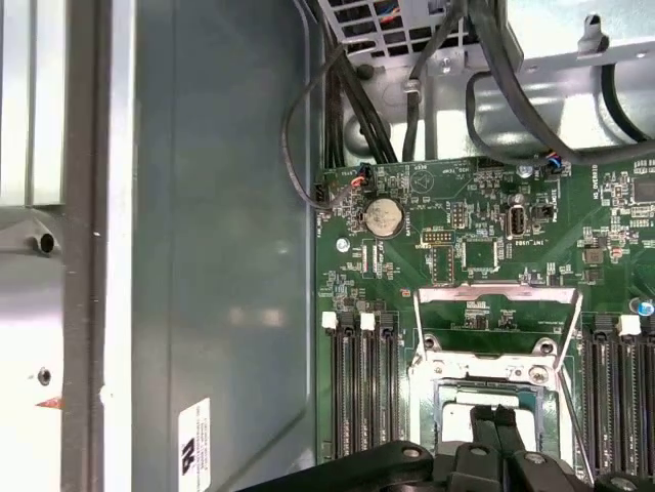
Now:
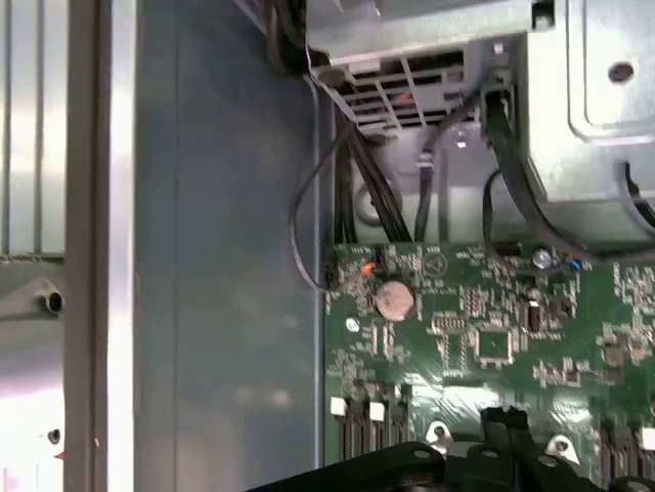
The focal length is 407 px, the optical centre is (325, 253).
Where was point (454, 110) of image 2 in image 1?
[439, 26]
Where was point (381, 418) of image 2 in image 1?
[371, 328]
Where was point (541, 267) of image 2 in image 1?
[524, 176]
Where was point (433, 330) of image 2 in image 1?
[421, 245]
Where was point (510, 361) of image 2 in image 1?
[495, 269]
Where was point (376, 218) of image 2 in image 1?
[365, 147]
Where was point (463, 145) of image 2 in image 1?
[447, 70]
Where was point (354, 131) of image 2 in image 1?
[343, 57]
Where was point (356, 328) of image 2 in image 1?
[346, 248]
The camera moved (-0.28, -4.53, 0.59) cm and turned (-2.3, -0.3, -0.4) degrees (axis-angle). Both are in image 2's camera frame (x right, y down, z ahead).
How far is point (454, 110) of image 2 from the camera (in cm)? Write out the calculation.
Same point in image 1: (439, 26)
Lens distortion: small
With the camera's turn undone = (439, 26) rotated by (2.3, 0.3, 0.4) degrees = (446, 5)
Shift in y = 5 - 110 = -105 px
Pixels from centre = 5 - 253 = -248 px
Depth = (focal length × move down - pixels from centre × move ahead) / shift = (407 × (-4.53) - (-248) × 0.59) / (-105) = (-1843.71 - (-146.32)) / (-105) = -1697.39 / (-105) = 16.2 cm
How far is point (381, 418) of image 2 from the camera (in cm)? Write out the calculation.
Same point in image 1: (371, 328)
Lens distortion: small
With the camera's turn undone = (371, 328) rotated by (2.3, 0.3, 0.4) degrees = (372, 312)
Shift in y = 312 - 418 = -106 px
Pixels from centre = 312 - 253 = 59 px
Depth = (focal length × move down - pixels from centre × move ahead) / shift = (407 × (-4.53) - 59 × 0.59) / (-106) = (-1843.71 - 34.81) / (-106) = -1878.52 / (-106) = 17.7 cm
